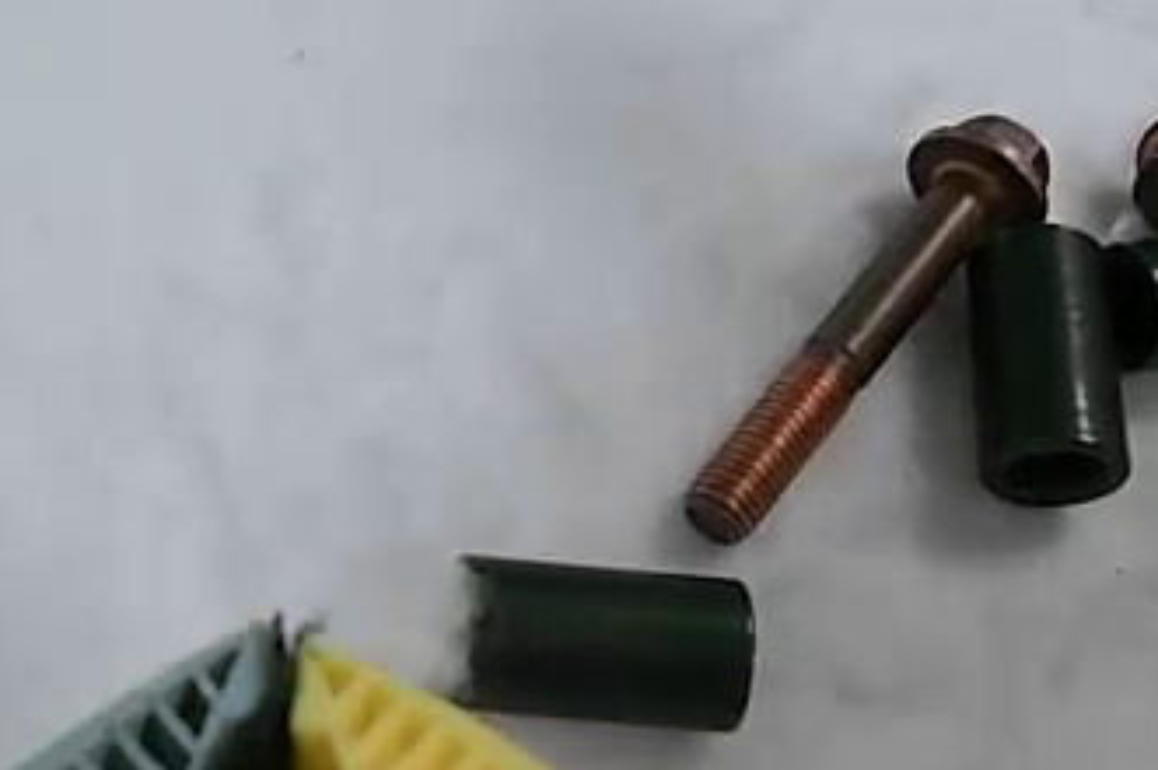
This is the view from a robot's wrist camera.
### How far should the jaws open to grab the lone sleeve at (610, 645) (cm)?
That'd be about 1.7 centimeters.

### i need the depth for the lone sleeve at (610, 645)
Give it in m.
Roughly 0.177 meters from the viewpoint.

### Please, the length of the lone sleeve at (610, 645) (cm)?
3.3 centimeters end to end.

